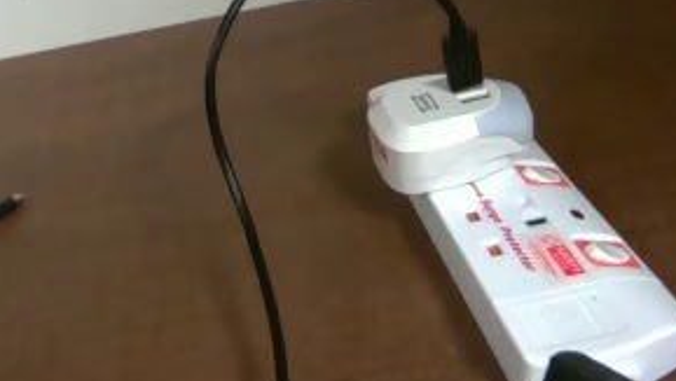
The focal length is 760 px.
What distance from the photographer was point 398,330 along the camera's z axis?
0.332 metres

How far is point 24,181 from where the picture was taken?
437mm

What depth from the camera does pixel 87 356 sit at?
0.325 meters

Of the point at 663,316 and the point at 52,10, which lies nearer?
the point at 663,316

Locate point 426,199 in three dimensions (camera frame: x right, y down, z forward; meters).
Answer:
(0.038, 0.003, 0.362)

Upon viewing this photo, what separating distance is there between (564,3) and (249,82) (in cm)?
23.3

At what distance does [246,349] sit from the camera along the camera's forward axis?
32.7cm

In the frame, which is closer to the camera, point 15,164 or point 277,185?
point 277,185

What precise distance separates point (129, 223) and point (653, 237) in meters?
0.247

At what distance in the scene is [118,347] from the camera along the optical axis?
32.8 centimetres

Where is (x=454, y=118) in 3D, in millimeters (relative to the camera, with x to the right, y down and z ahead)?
(50, -33, 353)

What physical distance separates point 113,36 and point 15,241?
0.256 meters

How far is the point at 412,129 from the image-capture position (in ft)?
1.150

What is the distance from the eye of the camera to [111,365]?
0.320 meters

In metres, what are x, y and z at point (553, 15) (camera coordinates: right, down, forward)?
(0.146, -0.123, 0.558)

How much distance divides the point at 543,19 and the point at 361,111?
0.165 meters

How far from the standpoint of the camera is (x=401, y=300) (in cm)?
34.7

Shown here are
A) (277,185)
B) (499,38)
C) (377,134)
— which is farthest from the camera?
(499,38)

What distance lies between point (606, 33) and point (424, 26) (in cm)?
11.6

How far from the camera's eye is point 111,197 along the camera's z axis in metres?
0.418

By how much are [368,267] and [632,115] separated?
185 mm

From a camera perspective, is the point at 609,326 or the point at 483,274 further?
the point at 483,274

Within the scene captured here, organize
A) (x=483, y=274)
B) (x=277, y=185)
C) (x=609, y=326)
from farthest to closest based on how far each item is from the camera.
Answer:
(x=277, y=185)
(x=483, y=274)
(x=609, y=326)
